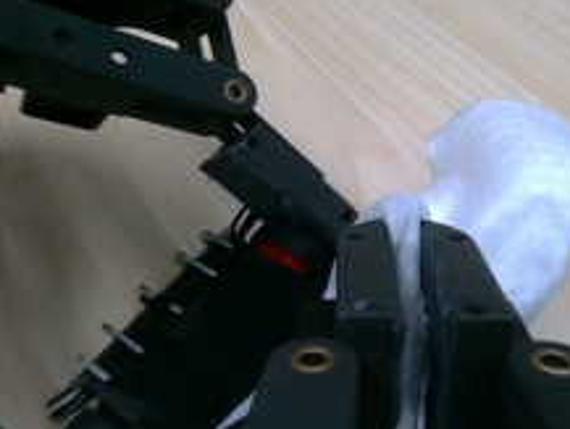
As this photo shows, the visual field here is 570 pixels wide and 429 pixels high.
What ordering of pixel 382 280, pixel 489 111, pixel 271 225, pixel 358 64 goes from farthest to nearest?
1. pixel 358 64
2. pixel 271 225
3. pixel 489 111
4. pixel 382 280

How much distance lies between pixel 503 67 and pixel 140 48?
14.3cm

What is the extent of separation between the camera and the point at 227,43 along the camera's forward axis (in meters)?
0.13

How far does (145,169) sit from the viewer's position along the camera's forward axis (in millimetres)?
195

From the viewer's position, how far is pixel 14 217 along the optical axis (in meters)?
0.19

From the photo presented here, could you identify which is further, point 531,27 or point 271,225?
point 531,27

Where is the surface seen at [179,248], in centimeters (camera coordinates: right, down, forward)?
(-3.1, 1.0, 17.4)

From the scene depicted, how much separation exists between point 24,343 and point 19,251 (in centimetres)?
3.2

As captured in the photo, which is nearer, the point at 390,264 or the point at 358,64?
the point at 390,264

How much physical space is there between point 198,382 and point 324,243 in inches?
1.60

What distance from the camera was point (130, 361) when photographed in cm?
12.0

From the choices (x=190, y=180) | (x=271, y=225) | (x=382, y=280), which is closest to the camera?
(x=382, y=280)

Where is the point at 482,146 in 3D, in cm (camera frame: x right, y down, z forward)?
(3.4, -1.2, 9.7)

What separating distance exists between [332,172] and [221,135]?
63 mm

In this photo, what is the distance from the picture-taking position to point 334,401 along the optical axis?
6.0 centimetres

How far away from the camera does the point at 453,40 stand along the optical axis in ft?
0.71

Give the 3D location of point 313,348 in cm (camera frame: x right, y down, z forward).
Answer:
(0.4, 1.6, 6.9)

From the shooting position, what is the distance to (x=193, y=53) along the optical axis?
0.438 feet

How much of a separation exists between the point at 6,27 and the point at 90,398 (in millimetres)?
70

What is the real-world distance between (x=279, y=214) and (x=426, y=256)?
5.2 centimetres

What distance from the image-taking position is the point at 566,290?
0.492ft

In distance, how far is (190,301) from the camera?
5.04 inches

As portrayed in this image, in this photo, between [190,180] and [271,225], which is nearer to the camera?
[271,225]
